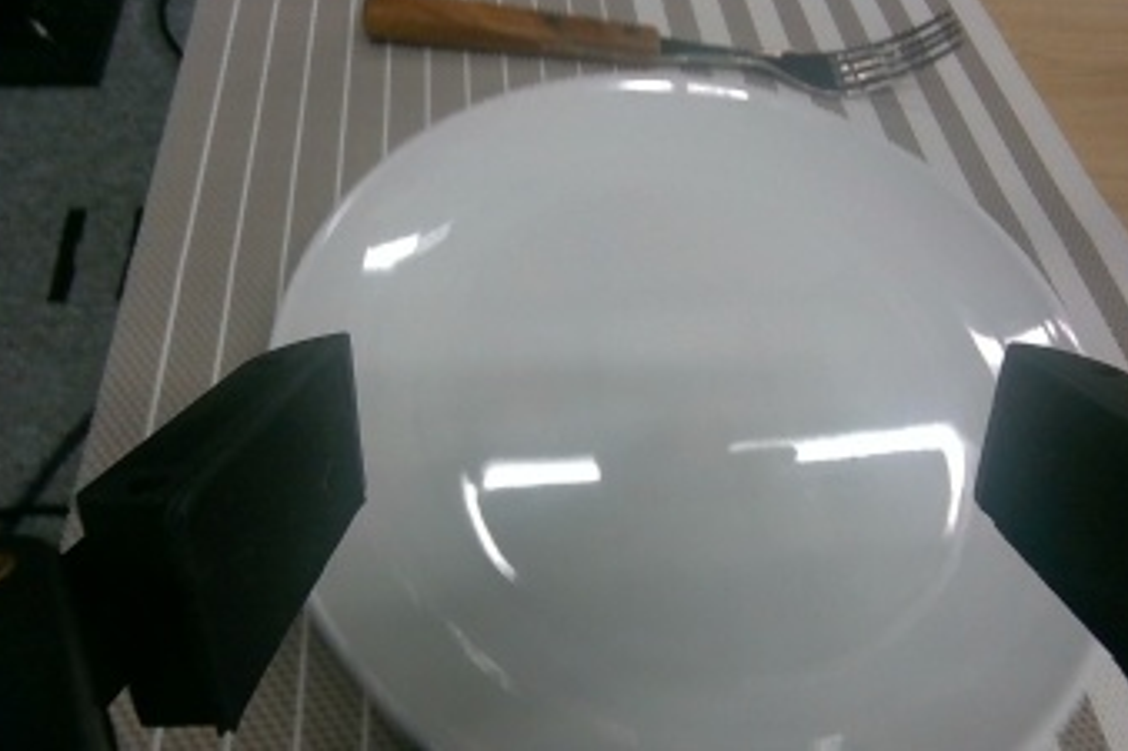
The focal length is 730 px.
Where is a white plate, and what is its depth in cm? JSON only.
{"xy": [679, 308], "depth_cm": 20.1}
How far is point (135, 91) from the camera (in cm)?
104.9
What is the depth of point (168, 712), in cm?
6.6
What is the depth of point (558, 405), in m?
0.182
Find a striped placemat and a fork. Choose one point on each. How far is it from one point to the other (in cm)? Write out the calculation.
Striped placemat: pixel (302, 101), depth ≈ 22.9 cm
Fork: pixel (408, 18), depth ≈ 23.6 cm
Gap in the image plane ≈ 4.4 cm
Depth gap = 23.6 − 22.9 = 0.7 cm
Straight-line distance = √(gap in the image plane² + depth gap²) = √(4.4² + 0.7²) = 4.5 cm
